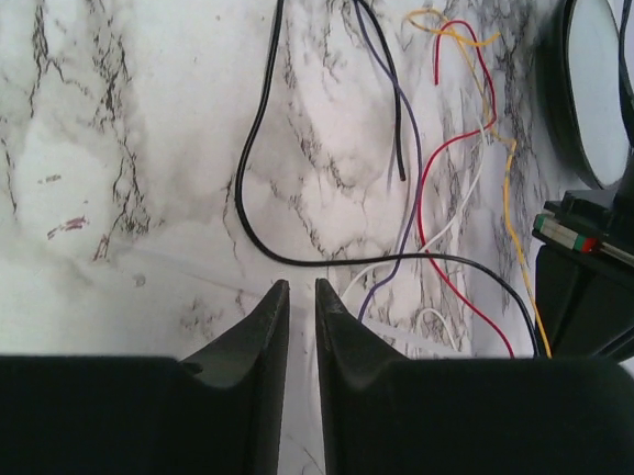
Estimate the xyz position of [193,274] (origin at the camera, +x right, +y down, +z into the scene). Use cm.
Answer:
(-4.4, 1.3, 15.3)

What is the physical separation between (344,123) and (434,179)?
0.258 ft

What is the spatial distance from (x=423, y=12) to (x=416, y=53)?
3.0 cm

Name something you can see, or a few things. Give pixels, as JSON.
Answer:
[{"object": "pale translucent zip tie", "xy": [408, 340]}, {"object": "black wire", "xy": [244, 160]}]

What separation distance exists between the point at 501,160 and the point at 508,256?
0.233ft

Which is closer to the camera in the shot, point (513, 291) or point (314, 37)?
point (314, 37)

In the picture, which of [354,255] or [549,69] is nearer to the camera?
[354,255]

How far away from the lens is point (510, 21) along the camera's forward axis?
350 mm

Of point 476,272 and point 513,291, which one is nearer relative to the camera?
point 476,272

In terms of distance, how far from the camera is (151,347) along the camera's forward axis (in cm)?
14.1

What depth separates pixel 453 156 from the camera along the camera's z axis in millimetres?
276

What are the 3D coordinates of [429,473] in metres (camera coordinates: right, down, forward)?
(0.008, 0.016, 0.029)

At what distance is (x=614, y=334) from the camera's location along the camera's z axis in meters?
0.18

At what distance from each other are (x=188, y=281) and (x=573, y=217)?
0.17 m

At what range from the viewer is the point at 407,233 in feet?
0.78

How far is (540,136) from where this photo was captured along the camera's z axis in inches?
14.75

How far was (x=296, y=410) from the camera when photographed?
0.588 ft

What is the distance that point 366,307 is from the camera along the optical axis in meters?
0.21
